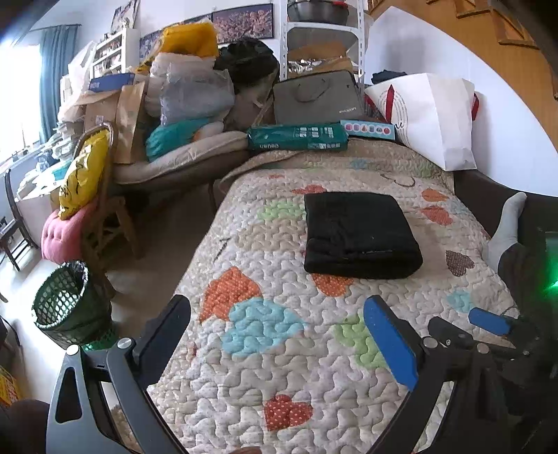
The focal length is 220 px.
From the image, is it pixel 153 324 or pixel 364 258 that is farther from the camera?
pixel 364 258

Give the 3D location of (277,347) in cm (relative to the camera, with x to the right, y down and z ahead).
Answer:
(0.0, 12.6, 21.8)

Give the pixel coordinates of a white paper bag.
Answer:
(432, 115)

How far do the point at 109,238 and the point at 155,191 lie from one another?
11.18 inches

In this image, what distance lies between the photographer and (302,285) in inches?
11.52

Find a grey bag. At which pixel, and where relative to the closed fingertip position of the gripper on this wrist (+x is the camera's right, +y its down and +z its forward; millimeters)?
(315,99), offset (164, -611, 647)

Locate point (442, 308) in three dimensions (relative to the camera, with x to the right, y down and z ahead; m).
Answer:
(0.245, 0.109, 0.236)

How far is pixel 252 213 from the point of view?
0.446 metres

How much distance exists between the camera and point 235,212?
46.1 centimetres

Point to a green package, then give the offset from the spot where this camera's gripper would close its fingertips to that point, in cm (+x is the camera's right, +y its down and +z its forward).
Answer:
(296, 137), offset (6.1, -34.8, 51.0)

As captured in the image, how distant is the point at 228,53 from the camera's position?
2.717 ft

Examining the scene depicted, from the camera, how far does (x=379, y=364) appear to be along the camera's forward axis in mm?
188

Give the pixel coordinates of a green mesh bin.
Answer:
(66, 304)

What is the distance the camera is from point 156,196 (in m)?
1.331

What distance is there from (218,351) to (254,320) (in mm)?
58

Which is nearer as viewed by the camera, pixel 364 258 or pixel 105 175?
pixel 364 258

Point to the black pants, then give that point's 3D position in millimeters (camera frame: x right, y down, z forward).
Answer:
[359,236], at (121, 3, 302)

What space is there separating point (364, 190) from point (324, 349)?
0.429 m

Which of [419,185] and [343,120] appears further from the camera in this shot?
[343,120]

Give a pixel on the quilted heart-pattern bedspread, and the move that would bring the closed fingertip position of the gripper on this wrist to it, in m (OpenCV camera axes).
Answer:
[265, 366], offset (-0.012, 0.105, 0.067)

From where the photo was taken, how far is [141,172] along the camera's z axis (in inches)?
24.74

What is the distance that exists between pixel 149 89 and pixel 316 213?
2.962 ft

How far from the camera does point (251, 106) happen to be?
2.951 feet
